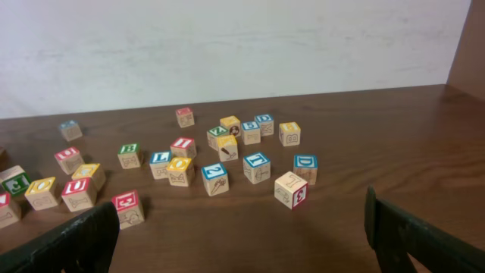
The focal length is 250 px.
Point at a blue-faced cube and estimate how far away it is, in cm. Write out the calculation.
Location: (256, 163)
Edge pixels: (256, 152), (256, 183)
Size in pixels = 183 - 152 = 31 px
True size ~ 4.4 cm
Distance from the camera = focal length * true size / size in pixels = 250 * 4.4 / 31 = 35.5 cm
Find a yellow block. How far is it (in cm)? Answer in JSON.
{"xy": [41, 186], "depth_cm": 33.1}
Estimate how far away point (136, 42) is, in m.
0.540
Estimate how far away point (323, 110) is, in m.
0.541
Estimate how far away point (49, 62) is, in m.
0.551
